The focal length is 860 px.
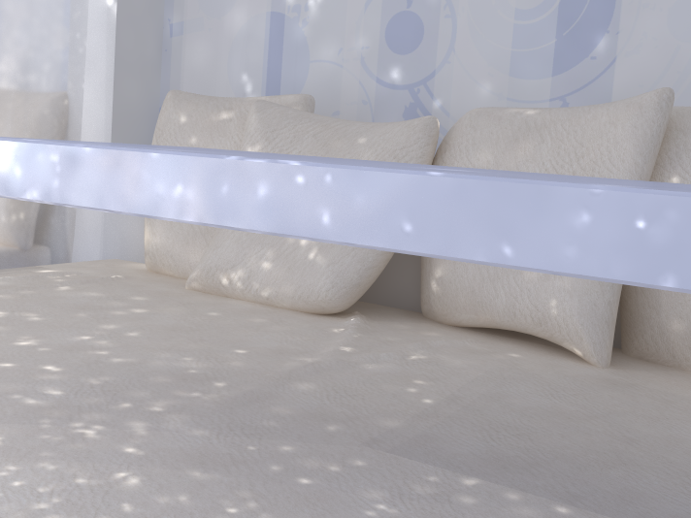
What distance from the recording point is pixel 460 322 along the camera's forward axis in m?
1.82

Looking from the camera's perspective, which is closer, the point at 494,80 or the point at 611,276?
the point at 611,276

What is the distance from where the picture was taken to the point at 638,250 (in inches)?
23.2

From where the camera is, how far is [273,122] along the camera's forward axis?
2.06m

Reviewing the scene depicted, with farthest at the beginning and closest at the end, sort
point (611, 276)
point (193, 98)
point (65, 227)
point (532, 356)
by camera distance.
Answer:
point (65, 227)
point (193, 98)
point (532, 356)
point (611, 276)

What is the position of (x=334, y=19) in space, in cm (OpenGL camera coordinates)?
(-3, 65, -234)

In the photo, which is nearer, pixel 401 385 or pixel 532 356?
pixel 401 385

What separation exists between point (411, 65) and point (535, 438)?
1317mm

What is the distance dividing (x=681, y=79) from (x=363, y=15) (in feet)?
2.72

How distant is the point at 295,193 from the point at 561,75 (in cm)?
146

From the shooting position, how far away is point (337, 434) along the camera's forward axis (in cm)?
110

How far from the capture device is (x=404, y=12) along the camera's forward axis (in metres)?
2.23

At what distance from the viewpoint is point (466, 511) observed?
899 millimetres

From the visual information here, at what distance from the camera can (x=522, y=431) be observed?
1166 mm

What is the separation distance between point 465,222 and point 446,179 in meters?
0.04

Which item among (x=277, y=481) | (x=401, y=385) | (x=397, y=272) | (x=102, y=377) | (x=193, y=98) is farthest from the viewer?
(x=193, y=98)

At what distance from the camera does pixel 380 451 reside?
105cm

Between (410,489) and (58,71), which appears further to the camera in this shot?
(58,71)

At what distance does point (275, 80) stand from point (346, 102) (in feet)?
0.83

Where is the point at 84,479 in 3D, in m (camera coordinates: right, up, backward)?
(-0.26, -0.22, -0.86)

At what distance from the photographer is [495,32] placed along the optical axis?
2.11 meters

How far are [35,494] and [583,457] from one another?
2.13 feet

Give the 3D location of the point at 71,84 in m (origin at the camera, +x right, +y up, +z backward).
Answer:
(-0.80, 0.51, -2.46)
